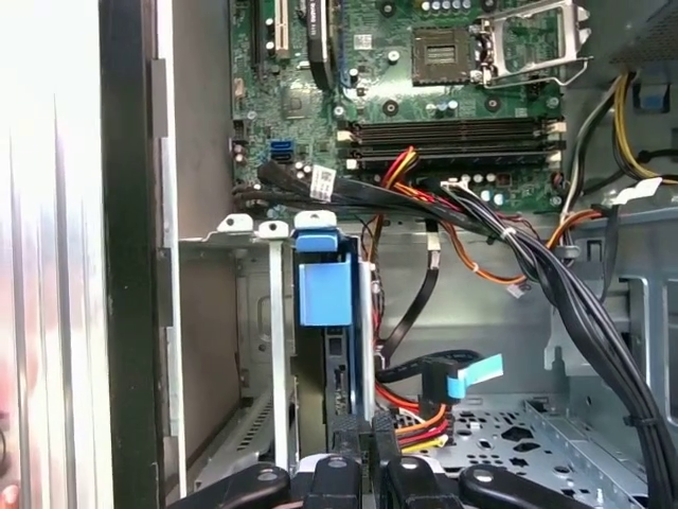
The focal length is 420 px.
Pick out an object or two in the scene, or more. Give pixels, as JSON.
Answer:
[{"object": "red-and-yellow disk wire", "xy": [433, 427]}]

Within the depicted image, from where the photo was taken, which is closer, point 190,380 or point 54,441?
point 190,380

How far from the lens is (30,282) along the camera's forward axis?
1.142ft

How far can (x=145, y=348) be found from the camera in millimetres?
163

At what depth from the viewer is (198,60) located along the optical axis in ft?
0.85

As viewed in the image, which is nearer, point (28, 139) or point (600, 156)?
point (600, 156)

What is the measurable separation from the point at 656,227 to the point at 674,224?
0.01 m

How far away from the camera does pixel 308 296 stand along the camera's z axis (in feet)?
0.58

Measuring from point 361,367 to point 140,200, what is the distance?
114 mm

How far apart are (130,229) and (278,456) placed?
112 millimetres

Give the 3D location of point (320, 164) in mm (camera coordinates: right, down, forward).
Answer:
(-12, -70, 316)

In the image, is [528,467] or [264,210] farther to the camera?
[264,210]

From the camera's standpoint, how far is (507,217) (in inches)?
12.14

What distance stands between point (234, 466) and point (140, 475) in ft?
0.17

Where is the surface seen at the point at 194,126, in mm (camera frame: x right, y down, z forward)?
(-84, -78, 248)

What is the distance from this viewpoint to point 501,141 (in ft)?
1.00

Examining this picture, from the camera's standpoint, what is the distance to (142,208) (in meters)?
0.16

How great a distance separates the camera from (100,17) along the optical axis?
0.16m
